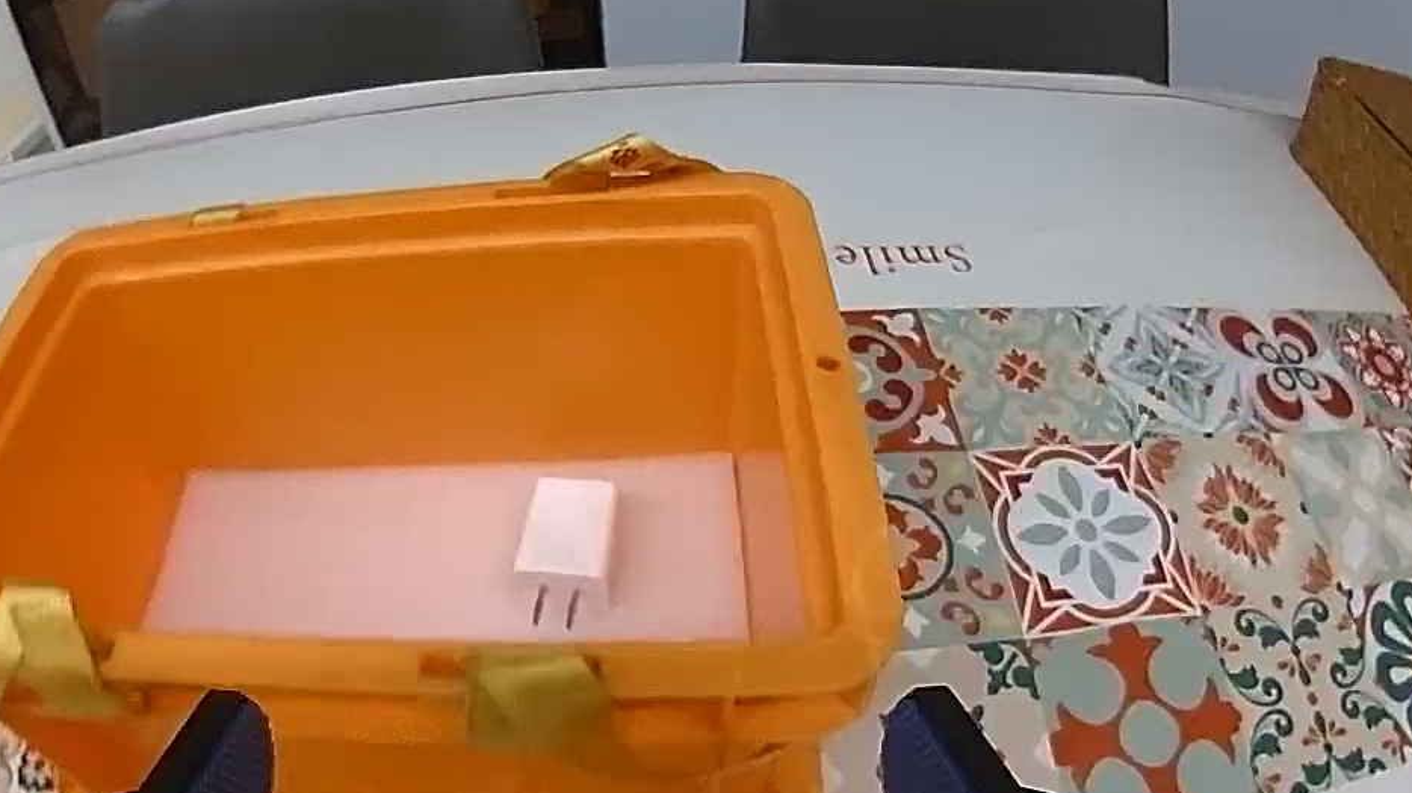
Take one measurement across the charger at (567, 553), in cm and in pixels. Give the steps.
Physical size ≈ 3.6 cm
Edges: (517, 549), (611, 557)
Apparent size = √((611 − 517)² + (557 − 549)²) = 94 px
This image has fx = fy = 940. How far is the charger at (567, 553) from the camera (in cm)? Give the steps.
Depth = focal length × physical size / apparent size = 940 × 3.6 / 94 = 36.0 cm
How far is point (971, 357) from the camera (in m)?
0.45
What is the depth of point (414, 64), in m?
0.69
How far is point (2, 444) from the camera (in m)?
0.28
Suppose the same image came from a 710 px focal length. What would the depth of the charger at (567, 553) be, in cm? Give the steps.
Depth = focal length × physical size / apparent size = 710 × 3.6 / 94 = 27.2 cm
